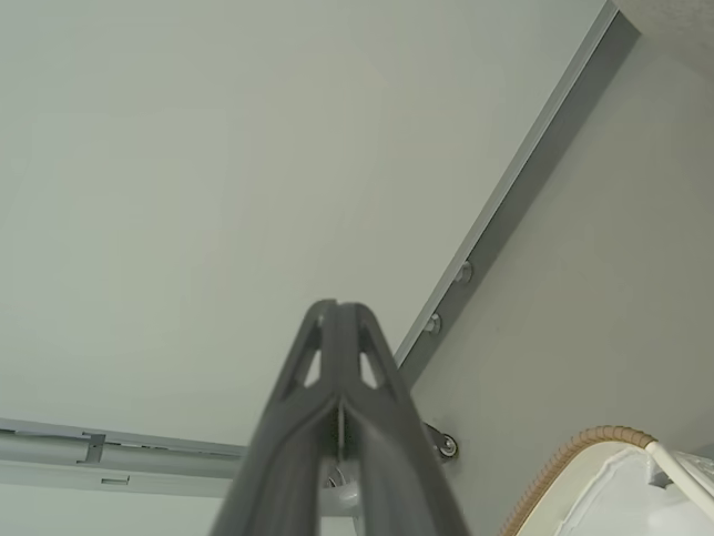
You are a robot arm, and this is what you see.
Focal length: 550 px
Input: Is point [469, 67] at less than 44 cm from the camera?
Output: No.
Input: Point [581, 309] or point [119, 79], which one's closer?
Output: point [119, 79]
Input: Point [514, 20] and point [148, 286]: which one is nearer to the camera?
Output: point [514, 20]
Input: Please report how much more distance separates the camera from point [170, 266] than from point [27, 120]. [centimeters] Digits only.
Output: 15.0
Input: If you stretched a string from point [581, 309] straight to point [469, 67], how long would it be (centimeters)? Digits only.
Output: 30.1
Input: Could you work out the distance between point [514, 20] and point [119, 79] (centimeters)? Digits only.
Output: 41.3
